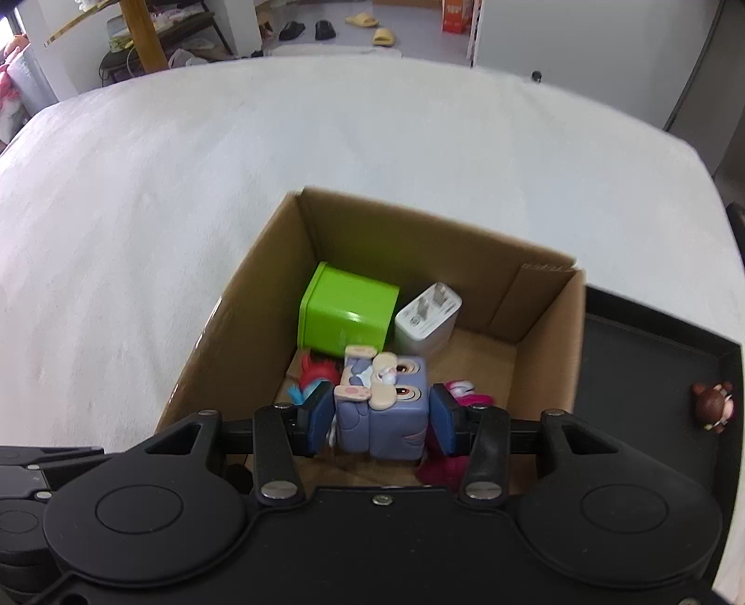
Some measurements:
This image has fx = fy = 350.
Which direction, right or left, gets the purple-blue cube toy at (382,419) over to the open box at (550,335)?
Right

is the lime-green tin at (347,312) more than 0.086 metres across
Reply YES or NO.
NO

Would a person carrying the white plug charger over to the open box at (550,335) have to move it toward the right or the left side of the photo?
Right

In relation to the magenta toy at (454,466), is the white cloth at (233,163) right or left in the image?
Left

